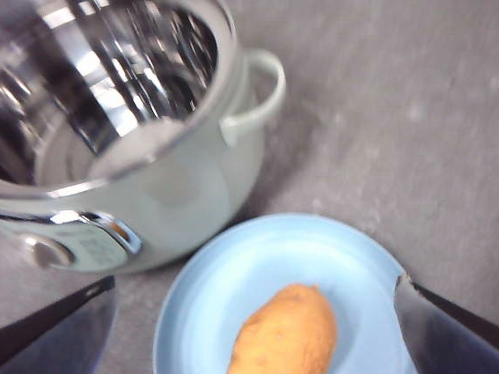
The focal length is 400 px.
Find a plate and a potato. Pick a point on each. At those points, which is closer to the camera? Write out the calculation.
Plate: at (225, 291), depth ≈ 33.4 cm
Potato: at (285, 344), depth ≈ 25.2 cm
Depths: 25.2 < 33.4
Answer: potato
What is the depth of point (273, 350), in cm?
25.2
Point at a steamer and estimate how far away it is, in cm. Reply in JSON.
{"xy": [102, 106], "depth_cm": 39.6}
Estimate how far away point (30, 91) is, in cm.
35.8
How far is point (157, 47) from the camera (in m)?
0.372
